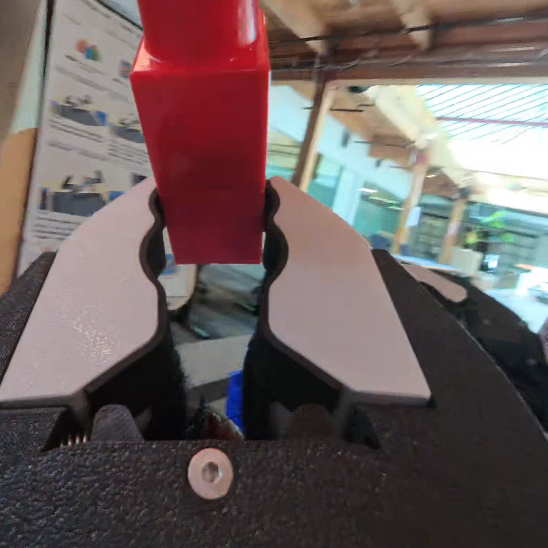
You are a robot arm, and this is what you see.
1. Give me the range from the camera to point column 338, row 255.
About 96 mm from the camera.
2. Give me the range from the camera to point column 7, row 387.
About 62 mm from the camera.
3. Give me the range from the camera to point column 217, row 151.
About 93 mm from the camera.
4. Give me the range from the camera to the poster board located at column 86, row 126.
About 468 mm from the camera.
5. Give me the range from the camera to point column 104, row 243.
About 90 mm from the camera.
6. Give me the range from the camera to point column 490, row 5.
About 3613 mm from the camera.
